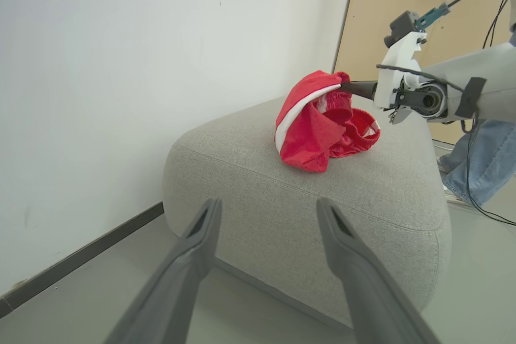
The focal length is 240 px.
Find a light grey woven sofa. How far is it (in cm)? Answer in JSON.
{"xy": [392, 196], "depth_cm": 37.1}
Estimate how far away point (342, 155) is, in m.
0.439
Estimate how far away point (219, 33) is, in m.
0.749
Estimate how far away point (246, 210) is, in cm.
42.6
